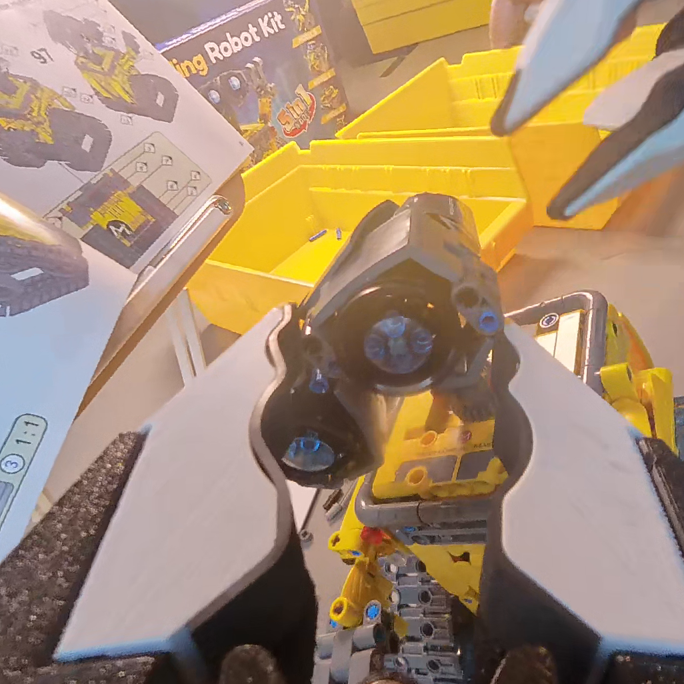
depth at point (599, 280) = 40.8 centimeters
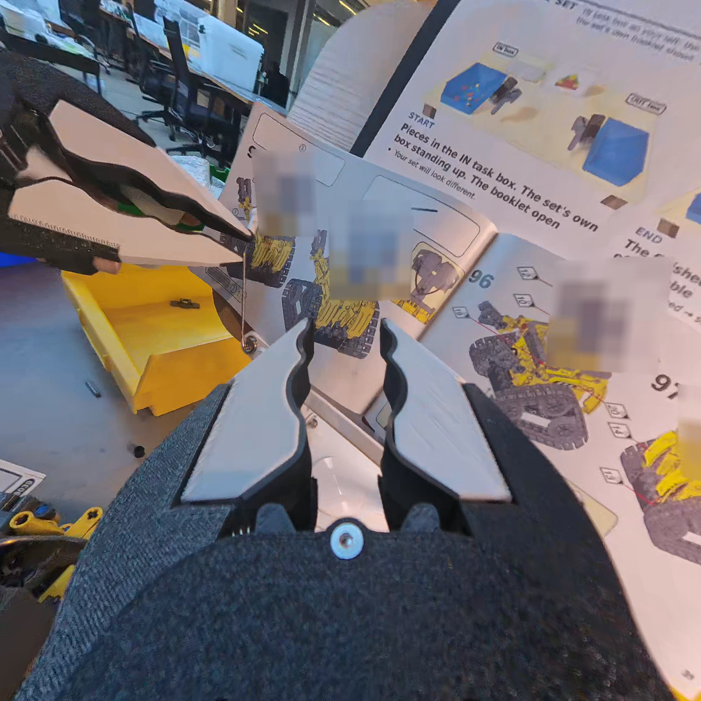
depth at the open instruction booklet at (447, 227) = 15.7 centimeters
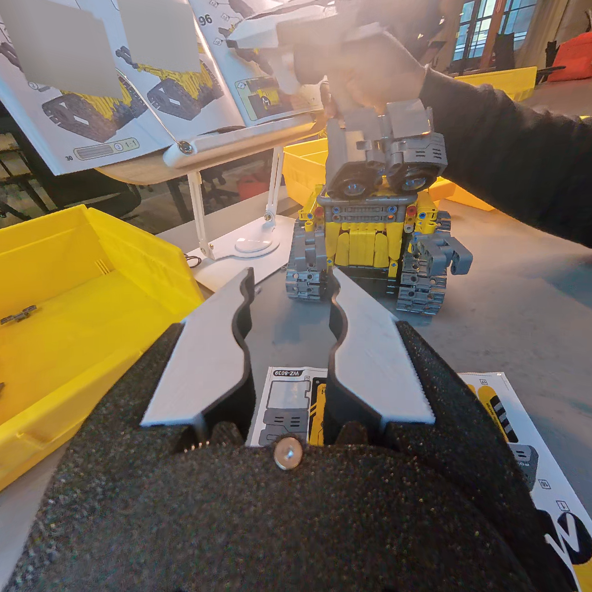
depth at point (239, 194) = 251.9 centimeters
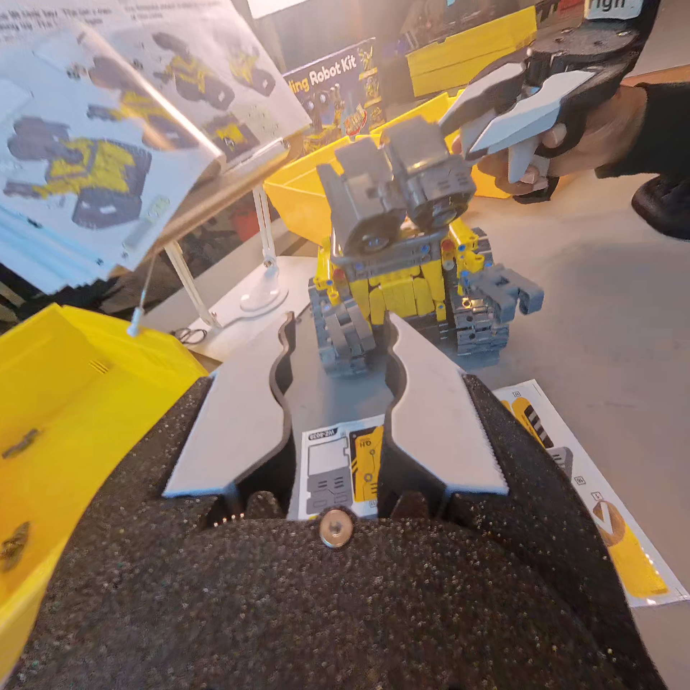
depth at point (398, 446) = 7.2 centimeters
